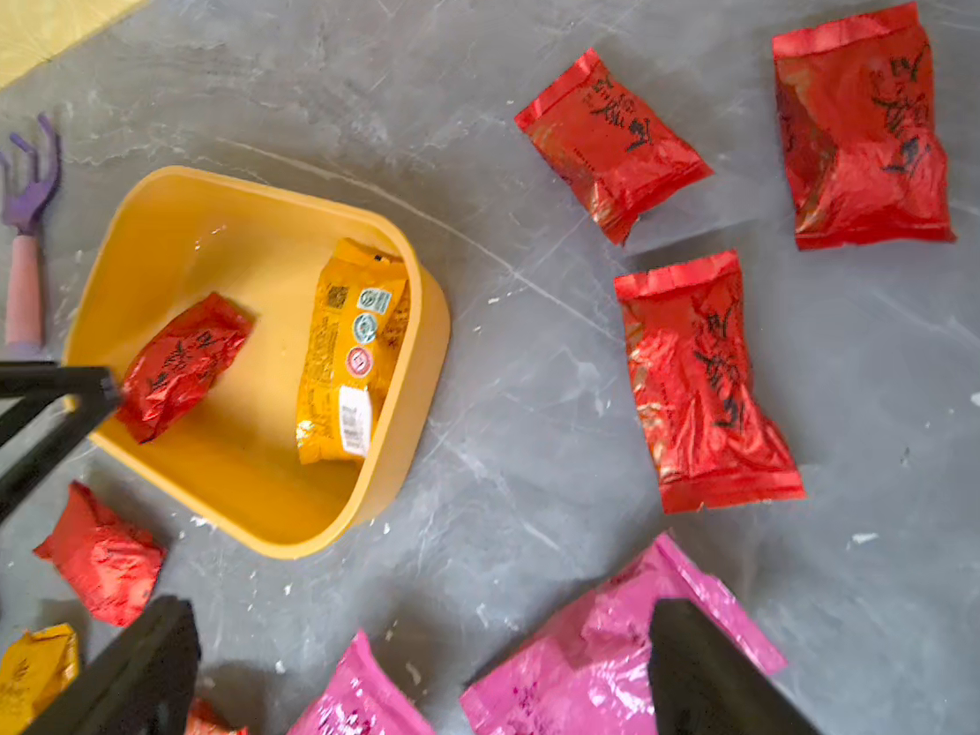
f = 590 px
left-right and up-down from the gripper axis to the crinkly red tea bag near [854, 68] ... 187mm right; 53mm up
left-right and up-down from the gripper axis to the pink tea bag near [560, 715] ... 60mm right; 167mm down
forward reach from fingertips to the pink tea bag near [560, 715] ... 84mm
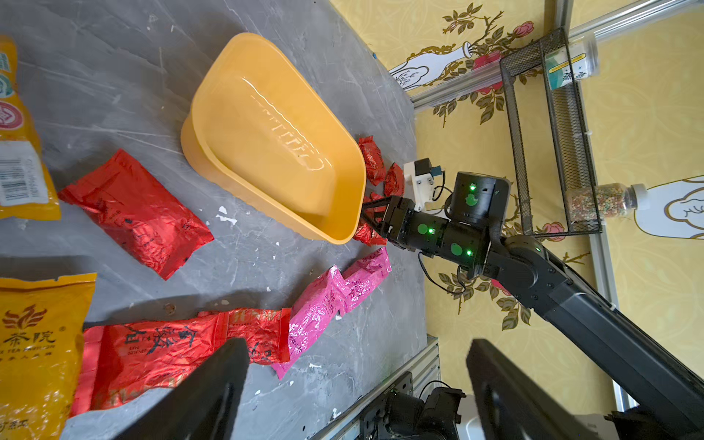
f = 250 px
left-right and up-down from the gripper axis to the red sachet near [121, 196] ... 181mm left; 13mm up
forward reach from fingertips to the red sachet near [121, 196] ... 113mm
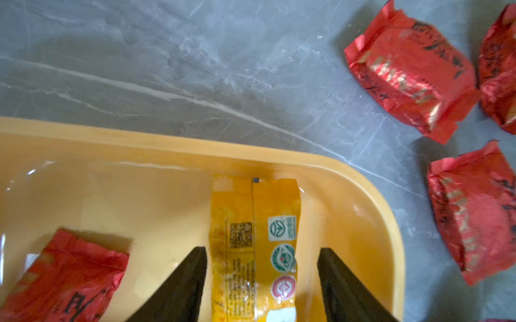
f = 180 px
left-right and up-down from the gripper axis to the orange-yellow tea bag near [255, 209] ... 2mm left; 16mm up
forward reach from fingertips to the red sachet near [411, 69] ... 74mm
